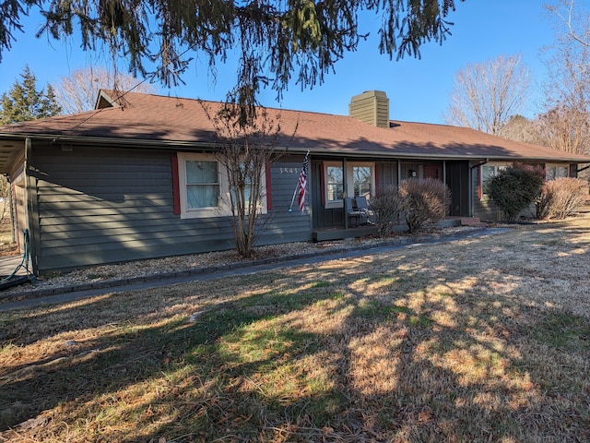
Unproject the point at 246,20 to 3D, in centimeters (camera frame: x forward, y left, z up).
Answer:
(492, 62, 255)

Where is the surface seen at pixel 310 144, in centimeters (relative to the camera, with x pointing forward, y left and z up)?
(1062, -42, 212)

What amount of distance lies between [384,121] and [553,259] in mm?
10302

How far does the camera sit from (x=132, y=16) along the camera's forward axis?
4168 millimetres

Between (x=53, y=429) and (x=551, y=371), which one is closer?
(x=53, y=429)

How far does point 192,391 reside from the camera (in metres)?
2.44

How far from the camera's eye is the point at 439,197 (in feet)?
35.6

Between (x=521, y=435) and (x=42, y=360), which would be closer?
(x=521, y=435)

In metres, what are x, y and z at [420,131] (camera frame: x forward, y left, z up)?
(16.50, -5.38, 3.84)

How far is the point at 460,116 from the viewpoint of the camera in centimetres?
3347

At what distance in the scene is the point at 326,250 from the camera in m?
9.02

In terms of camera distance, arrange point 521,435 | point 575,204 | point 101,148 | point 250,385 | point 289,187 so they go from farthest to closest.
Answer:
point 575,204 > point 289,187 > point 101,148 > point 250,385 > point 521,435

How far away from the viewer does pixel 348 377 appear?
2588mm

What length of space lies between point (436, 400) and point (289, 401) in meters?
0.88

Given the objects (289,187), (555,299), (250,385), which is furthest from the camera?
(289,187)

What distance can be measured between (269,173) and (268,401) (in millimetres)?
7939

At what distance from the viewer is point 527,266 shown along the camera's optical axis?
5938mm

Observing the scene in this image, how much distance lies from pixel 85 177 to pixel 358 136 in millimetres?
8600

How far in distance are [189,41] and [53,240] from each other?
496cm

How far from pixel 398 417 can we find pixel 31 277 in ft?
22.2

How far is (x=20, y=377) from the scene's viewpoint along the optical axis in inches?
107

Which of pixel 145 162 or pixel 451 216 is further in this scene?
pixel 451 216

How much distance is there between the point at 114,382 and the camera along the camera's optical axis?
258 centimetres
